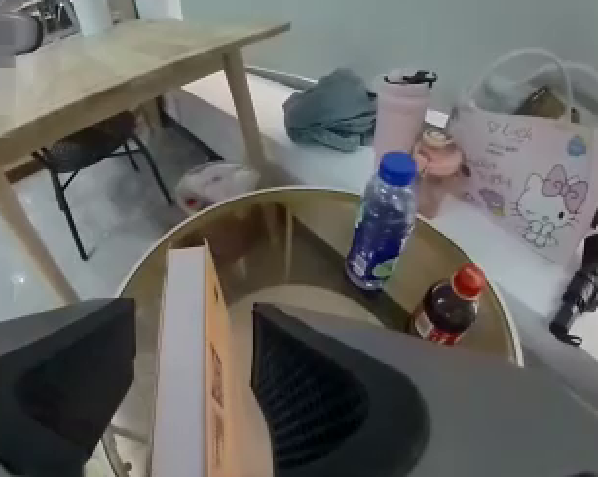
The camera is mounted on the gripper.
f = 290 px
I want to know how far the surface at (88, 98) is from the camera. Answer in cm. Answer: 32.4 centimeters
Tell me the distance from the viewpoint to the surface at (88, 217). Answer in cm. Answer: 114.1 centimeters
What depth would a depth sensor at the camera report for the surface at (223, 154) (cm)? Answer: 120.6 centimeters
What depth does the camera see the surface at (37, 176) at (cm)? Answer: 130.4 centimeters
